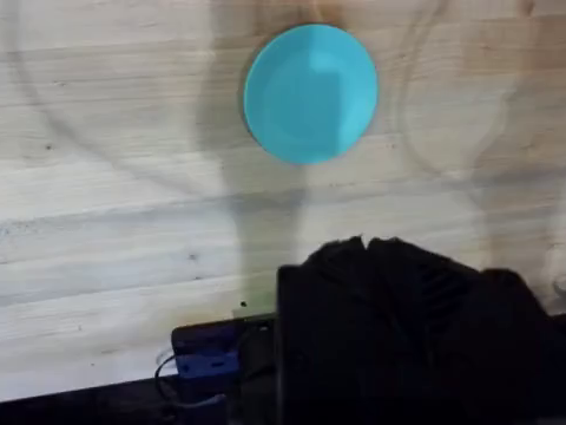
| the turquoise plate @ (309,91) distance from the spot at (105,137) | 17.5 cm |
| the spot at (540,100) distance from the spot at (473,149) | 7.3 cm |
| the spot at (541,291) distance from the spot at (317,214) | 31.8 cm |
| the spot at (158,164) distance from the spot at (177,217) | 5.5 cm |
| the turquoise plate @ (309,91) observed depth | 36.4 cm |
